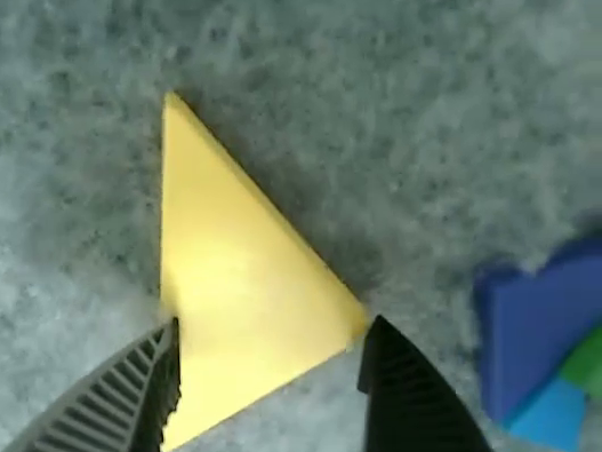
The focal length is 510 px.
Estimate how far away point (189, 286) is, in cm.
12.4
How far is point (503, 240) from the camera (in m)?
0.13
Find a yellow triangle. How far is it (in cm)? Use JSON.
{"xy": [263, 310], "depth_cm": 12.8}
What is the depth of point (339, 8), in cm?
10.0
